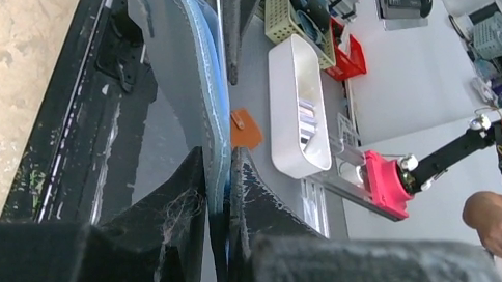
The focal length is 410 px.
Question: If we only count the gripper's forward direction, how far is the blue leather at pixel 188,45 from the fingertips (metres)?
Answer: 0.016 metres

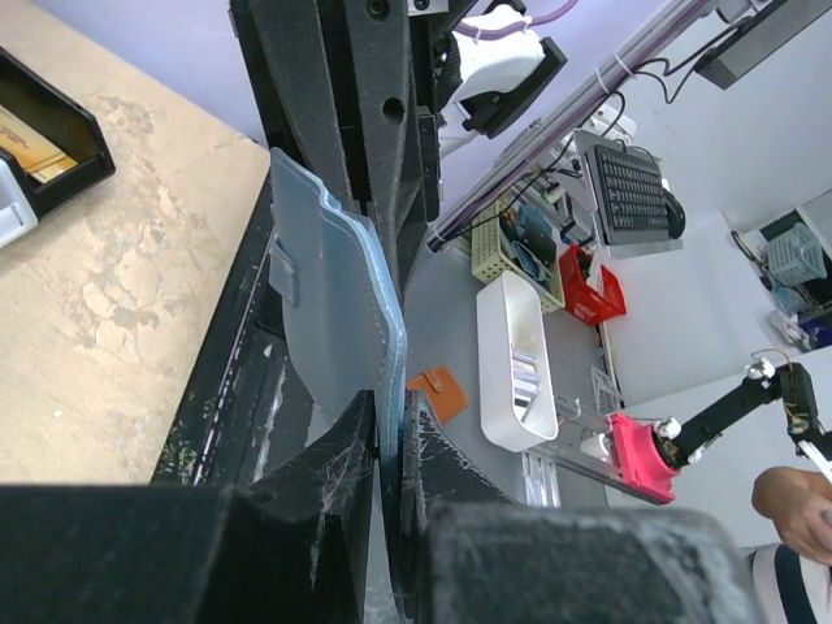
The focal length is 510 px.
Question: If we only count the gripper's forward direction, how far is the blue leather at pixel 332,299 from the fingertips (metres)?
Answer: 0.034 metres

